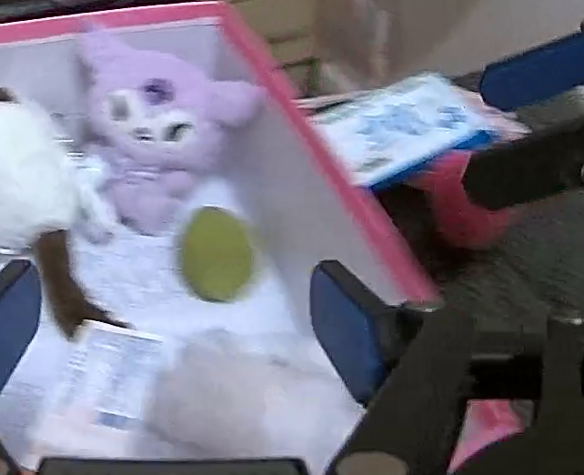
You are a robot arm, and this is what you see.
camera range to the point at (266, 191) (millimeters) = 369
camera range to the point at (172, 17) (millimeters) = 367
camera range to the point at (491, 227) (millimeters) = 406
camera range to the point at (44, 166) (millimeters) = 328
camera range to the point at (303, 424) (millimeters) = 287
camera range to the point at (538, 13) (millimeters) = 1008
